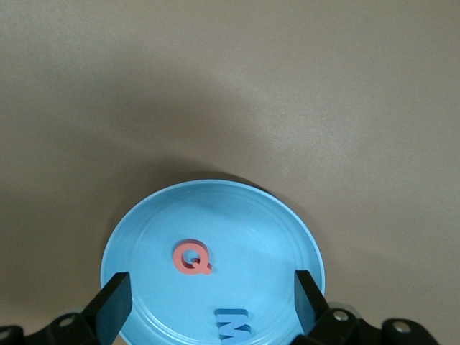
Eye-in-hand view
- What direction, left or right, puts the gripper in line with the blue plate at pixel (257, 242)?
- Right for the blue plate.
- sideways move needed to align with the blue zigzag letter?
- For the blue zigzag letter: 0.013 metres right.
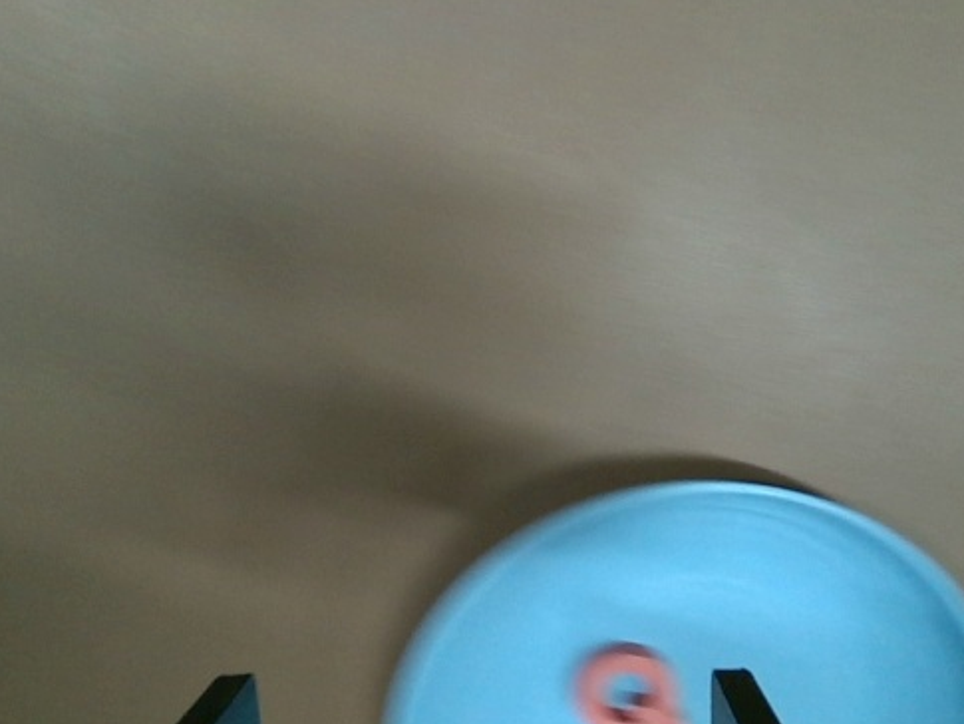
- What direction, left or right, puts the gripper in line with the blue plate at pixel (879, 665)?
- Right for the blue plate.
